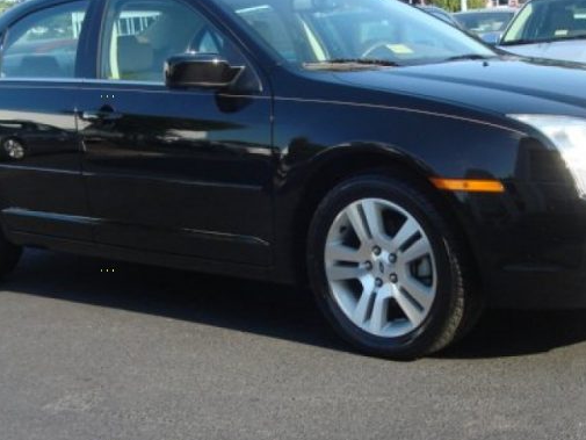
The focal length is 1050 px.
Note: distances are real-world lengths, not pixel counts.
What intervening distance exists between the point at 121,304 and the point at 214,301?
52 centimetres

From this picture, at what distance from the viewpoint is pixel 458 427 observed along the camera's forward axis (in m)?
3.64

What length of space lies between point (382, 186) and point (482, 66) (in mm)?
956

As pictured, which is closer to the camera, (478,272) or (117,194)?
(478,272)

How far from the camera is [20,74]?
5986 millimetres

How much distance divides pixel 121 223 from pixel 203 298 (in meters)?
0.69

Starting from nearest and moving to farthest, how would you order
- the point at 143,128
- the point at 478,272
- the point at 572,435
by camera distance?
the point at 572,435
the point at 478,272
the point at 143,128

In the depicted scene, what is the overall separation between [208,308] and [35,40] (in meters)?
1.88

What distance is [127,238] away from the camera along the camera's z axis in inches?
209

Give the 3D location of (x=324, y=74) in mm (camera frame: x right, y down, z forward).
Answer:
(139, -645, 4645)

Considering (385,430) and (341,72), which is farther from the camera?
(341,72)

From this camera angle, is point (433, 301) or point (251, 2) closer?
point (433, 301)

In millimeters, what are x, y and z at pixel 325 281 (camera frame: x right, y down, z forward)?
(141, 267, 4539)

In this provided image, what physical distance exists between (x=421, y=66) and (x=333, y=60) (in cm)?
41

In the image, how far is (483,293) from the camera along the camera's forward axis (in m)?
4.17

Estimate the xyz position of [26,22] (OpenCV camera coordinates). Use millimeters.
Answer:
(-1550, -1147, 6140)

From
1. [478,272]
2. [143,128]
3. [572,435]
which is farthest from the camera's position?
[143,128]

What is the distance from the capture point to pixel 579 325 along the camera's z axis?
4.70 m

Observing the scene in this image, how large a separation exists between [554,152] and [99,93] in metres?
2.50

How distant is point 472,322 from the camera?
4264 mm

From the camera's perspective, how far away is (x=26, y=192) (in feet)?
19.1

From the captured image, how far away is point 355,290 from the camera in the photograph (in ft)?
14.9

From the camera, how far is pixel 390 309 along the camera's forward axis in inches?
174
